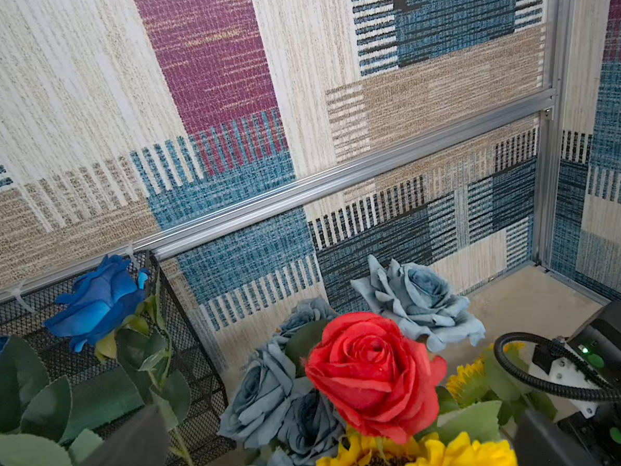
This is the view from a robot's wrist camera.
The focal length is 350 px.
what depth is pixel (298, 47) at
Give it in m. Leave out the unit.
0.501
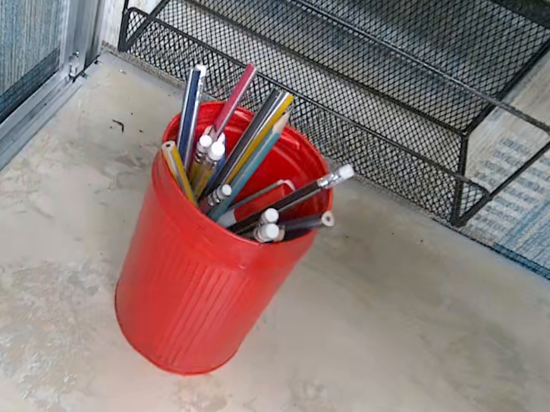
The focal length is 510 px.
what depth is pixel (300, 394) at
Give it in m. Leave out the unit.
0.391
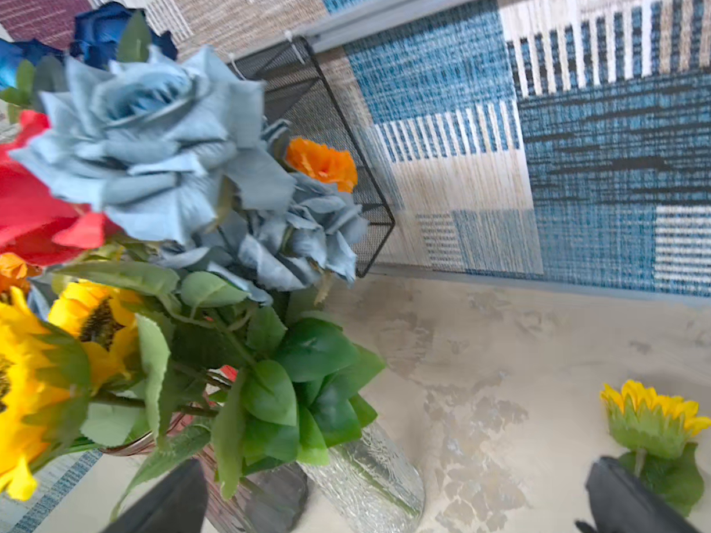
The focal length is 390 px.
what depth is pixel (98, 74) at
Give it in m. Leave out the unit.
0.176
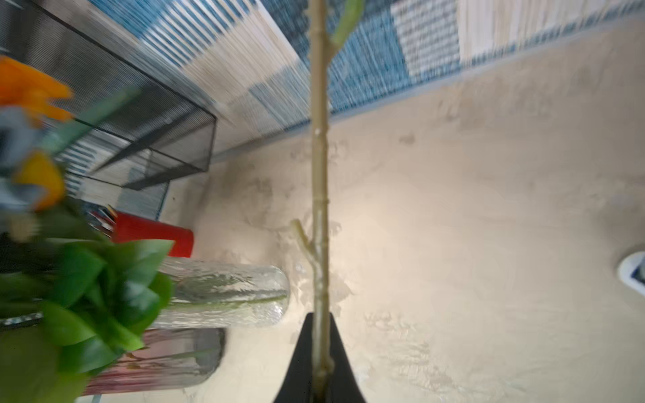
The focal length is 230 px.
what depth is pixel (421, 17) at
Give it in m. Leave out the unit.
0.285
